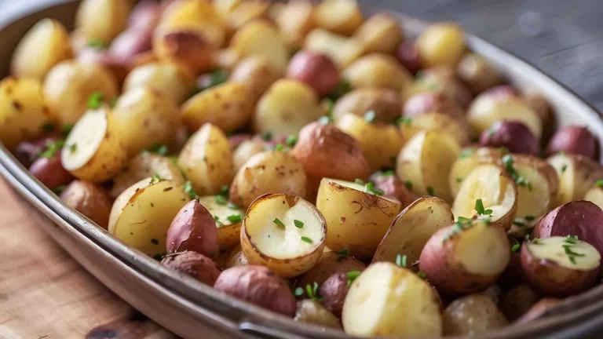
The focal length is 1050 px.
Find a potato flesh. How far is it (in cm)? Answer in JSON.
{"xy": [391, 304], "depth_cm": 42.3}
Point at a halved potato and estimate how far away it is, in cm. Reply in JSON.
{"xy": [355, 216], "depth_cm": 48.9}
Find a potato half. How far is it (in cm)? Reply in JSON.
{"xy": [465, 256], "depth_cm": 44.0}
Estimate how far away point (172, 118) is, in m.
0.60
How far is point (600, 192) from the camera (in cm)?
52.8
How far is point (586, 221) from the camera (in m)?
0.48
